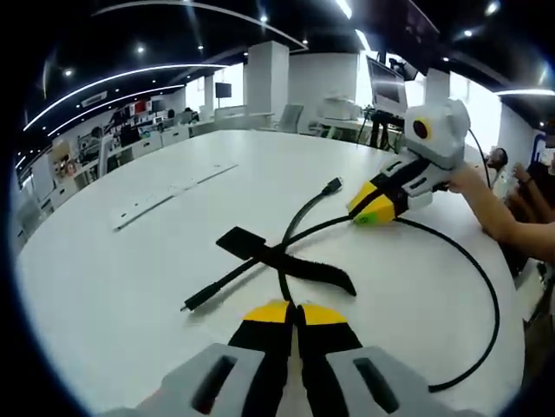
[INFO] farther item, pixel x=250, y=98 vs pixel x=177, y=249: Pixel x=250, y=98.
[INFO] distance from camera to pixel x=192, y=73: 4.15 m.
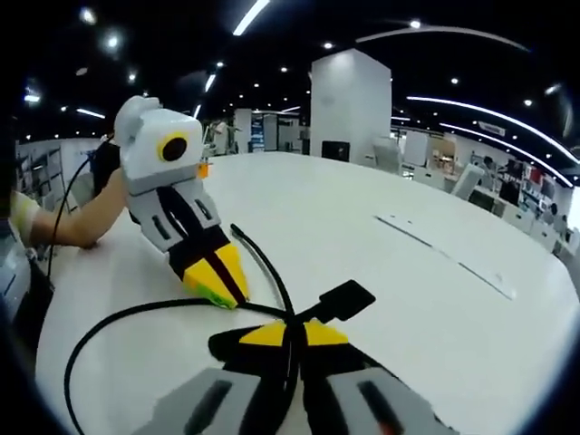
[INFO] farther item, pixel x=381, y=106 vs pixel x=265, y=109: Pixel x=265, y=109.
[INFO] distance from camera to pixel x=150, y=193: 0.13 m.
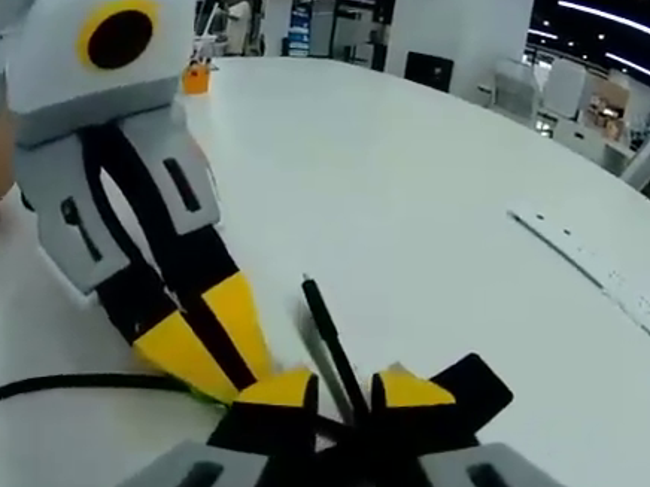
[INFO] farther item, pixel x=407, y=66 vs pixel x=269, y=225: Pixel x=407, y=66.
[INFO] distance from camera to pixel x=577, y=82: 1.33 m.
